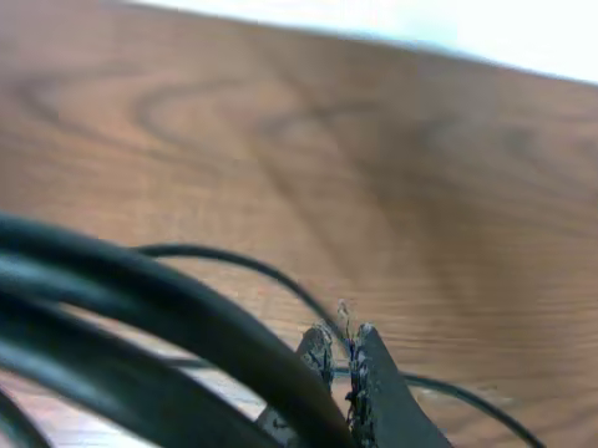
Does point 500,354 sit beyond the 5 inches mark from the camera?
Yes.

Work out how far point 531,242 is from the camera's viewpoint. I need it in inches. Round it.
14 inches.

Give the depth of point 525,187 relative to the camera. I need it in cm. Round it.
35 centimeters.

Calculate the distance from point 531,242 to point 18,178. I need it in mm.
428 millimeters.

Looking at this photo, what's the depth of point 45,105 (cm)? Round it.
34 centimeters.

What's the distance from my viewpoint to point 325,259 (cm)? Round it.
33 centimeters.

